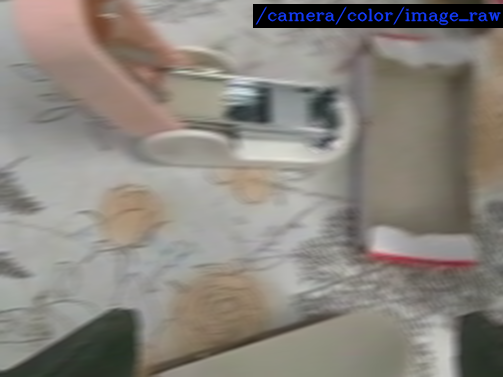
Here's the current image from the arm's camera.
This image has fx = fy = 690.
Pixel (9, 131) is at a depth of 20.6 cm.
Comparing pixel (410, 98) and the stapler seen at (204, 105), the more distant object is pixel (410, 98).
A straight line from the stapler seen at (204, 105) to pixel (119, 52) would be 3.0 cm long.
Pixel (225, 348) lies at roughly 20.0 cm from the camera.
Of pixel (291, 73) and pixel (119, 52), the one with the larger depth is pixel (291, 73).
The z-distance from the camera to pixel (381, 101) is 22.9 cm.
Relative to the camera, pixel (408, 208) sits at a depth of 22.2 cm.
